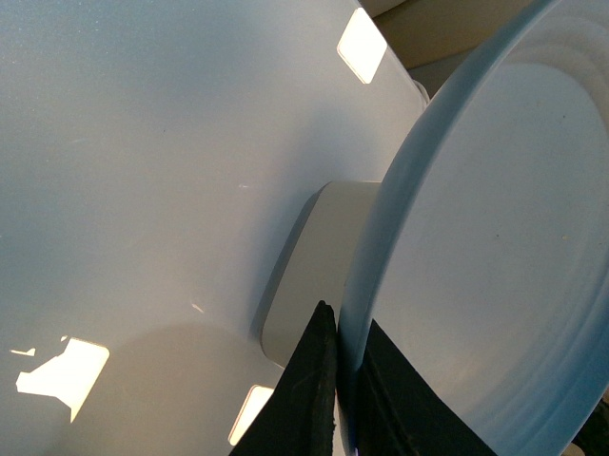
The plate at [476, 256] and the point at [248, 73]: which one is nearer to the camera? Answer: the plate at [476, 256]
camera to the point at [140, 429] distance pls Answer: approx. 37.2 cm
Quick sanity check: the point at [153, 371] more than 63 cm out from the camera? (Y/N) Answer: N
Depth comparison between the point at [368, 93] and the point at [382, 272]: which is farther? Answer: the point at [368, 93]
Estimate the true distance between the plate at [476, 256] and the point at [382, 272]. Answer: approx. 7.9 cm
In terms of distance to the camera, which is greater: the point at [397, 332] or the point at [294, 136]? Answer: the point at [294, 136]
